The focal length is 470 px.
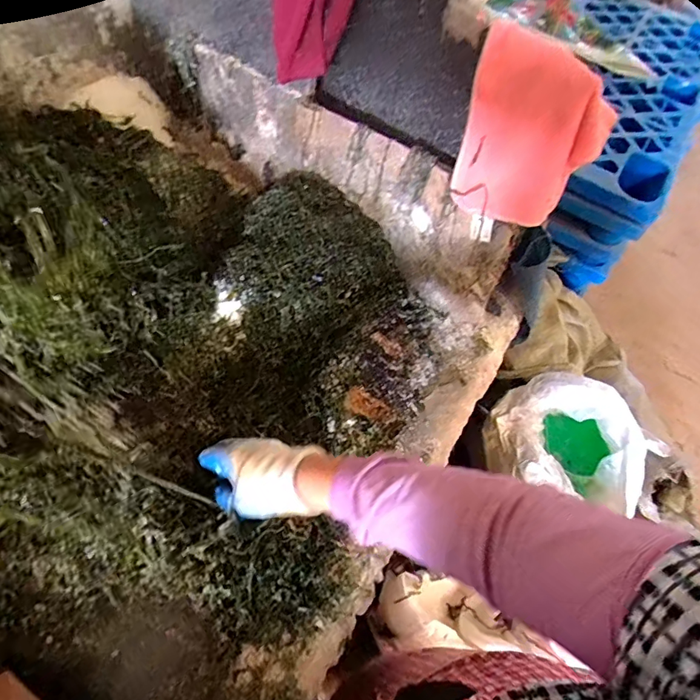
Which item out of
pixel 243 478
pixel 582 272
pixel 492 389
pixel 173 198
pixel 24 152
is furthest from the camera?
pixel 492 389

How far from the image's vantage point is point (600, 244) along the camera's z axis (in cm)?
124.0

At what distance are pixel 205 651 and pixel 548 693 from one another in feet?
1.199

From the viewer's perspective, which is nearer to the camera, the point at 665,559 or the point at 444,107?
the point at 665,559

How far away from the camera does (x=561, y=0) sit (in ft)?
5.403

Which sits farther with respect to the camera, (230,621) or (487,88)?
(487,88)

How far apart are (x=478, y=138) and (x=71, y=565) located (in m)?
0.708

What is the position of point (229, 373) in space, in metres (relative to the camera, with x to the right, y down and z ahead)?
(-0.181, 0.036, 0.699)

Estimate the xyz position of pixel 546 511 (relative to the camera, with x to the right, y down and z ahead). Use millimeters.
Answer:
(141, 116, 336)

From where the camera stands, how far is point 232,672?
0.524 m

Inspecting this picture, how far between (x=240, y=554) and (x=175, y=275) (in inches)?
15.65

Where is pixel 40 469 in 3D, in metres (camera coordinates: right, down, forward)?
(-0.333, 0.129, 0.503)

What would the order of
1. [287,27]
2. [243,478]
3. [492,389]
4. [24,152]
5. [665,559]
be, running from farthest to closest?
[492,389]
[287,27]
[24,152]
[243,478]
[665,559]

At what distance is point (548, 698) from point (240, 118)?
940mm

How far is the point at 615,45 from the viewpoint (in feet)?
5.622

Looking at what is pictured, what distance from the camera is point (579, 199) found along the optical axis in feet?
3.843

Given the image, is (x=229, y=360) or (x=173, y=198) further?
(x=173, y=198)

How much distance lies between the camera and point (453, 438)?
0.713 meters

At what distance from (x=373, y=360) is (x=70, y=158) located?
0.528 metres

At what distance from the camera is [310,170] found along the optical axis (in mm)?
846

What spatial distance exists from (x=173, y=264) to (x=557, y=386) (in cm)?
91.6

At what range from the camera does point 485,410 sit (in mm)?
1566

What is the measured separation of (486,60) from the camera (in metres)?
0.598
